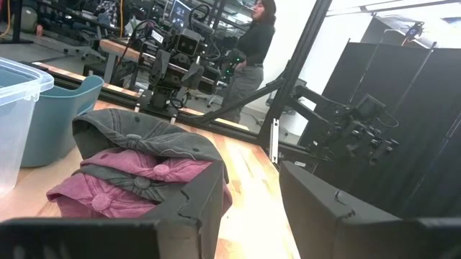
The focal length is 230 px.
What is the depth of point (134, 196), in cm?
24.0
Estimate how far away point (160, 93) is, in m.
0.680
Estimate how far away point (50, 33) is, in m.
3.822
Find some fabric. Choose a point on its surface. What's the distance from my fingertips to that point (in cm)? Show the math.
Where the fingertips would meet: pixel (253, 172), depth ≈ 11.0 cm
Fabric: pixel (104, 198), depth ≈ 22.8 cm
Forward = object depth - fingertip depth = 22.8 - 11.0 = 11.8 cm
Right of the fingertips ≈ -13.5 cm
Down from the fingertips ≈ 4.7 cm
Distance = sqrt(forward^2 + right^2 + down^2) = sqrt(11.8^2 + (-13.5)^2 + 4.7^2) = 18.5 cm
